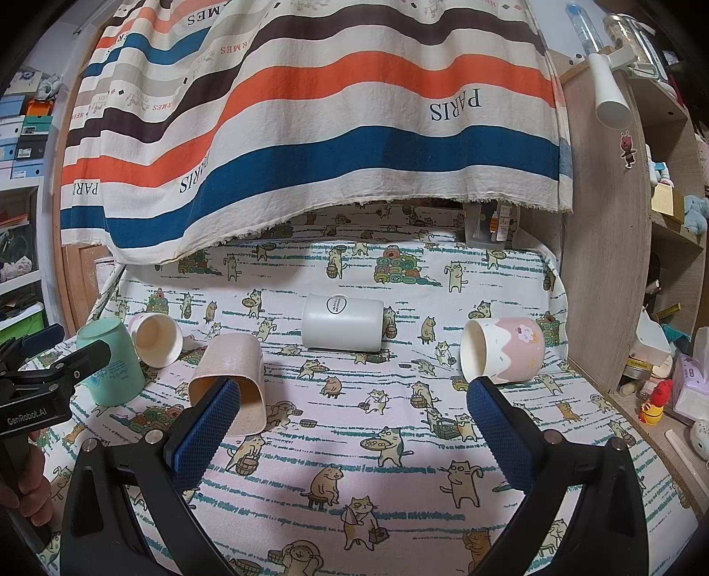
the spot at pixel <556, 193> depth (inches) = 12.7
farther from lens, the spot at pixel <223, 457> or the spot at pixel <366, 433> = spot at pixel <366, 433>
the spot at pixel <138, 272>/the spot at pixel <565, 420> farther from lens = spot at pixel <138, 272>
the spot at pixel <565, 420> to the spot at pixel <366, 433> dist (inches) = 8.9
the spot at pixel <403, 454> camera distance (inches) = 7.9
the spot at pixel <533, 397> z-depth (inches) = 10.4
